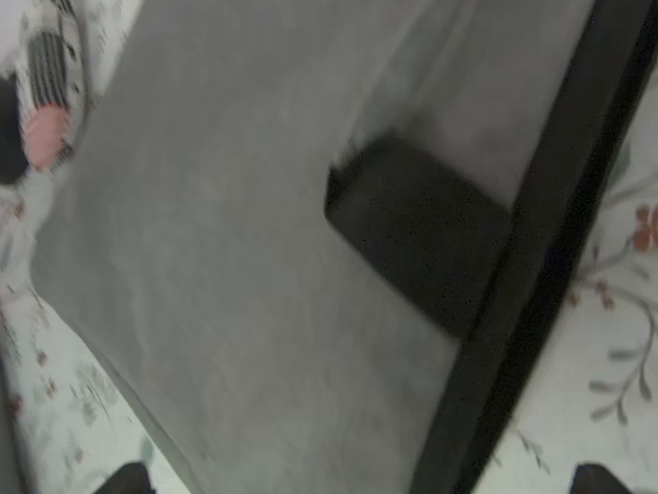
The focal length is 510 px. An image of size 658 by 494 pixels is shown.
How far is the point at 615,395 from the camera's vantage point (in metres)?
0.161

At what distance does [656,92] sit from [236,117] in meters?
0.172

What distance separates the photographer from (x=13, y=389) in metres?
0.394

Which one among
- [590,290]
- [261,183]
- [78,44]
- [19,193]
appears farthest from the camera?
[19,193]

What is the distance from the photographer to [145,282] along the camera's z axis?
0.264 m

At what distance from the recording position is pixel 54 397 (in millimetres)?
359

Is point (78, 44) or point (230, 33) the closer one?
point (230, 33)

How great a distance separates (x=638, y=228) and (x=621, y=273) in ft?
0.050

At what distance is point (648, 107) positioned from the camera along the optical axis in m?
0.167

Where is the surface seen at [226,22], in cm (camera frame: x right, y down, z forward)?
(-5.2, -10.8, 25.8)

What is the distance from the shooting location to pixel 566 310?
0.173 metres

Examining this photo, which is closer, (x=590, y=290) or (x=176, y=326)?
(x=590, y=290)

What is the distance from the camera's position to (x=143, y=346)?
0.259 meters

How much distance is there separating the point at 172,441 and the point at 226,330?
0.061 meters

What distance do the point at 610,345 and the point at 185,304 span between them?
176 millimetres

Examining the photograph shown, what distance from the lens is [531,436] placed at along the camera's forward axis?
174mm

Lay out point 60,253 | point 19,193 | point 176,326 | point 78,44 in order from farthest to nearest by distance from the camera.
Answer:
point 19,193 → point 78,44 → point 60,253 → point 176,326

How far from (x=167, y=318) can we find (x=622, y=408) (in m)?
0.192

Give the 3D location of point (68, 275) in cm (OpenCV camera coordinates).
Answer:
(-15.6, 1.5, 32.1)

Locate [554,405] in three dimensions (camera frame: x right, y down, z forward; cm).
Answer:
(7.7, 5.0, 17.1)

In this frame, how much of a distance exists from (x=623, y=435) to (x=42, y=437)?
1.149ft

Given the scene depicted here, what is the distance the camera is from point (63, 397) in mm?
353
